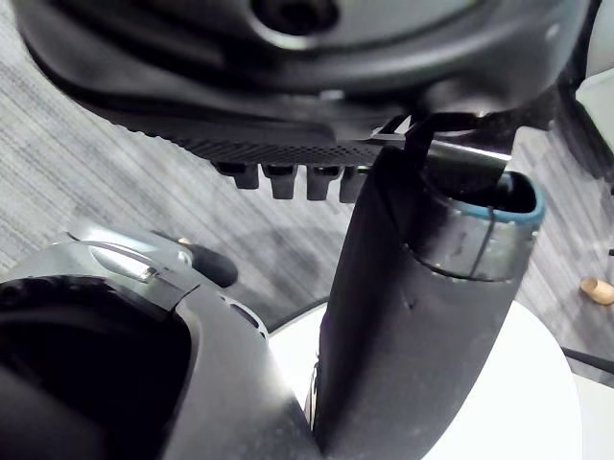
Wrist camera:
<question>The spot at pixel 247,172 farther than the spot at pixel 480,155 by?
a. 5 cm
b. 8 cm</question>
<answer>b</answer>
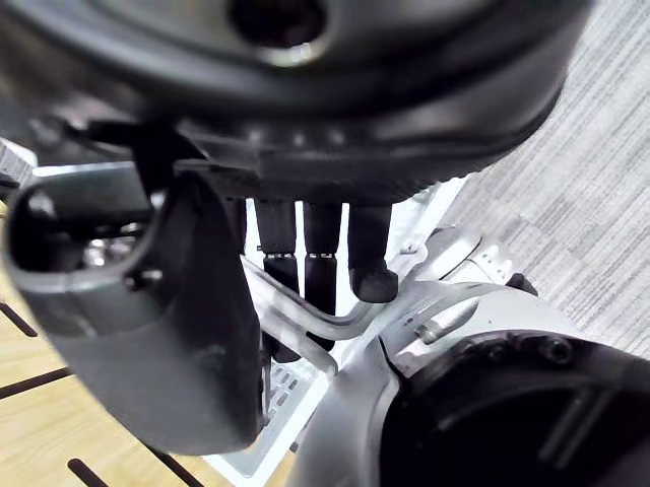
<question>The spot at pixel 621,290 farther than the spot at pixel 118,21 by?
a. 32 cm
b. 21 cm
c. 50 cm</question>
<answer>c</answer>
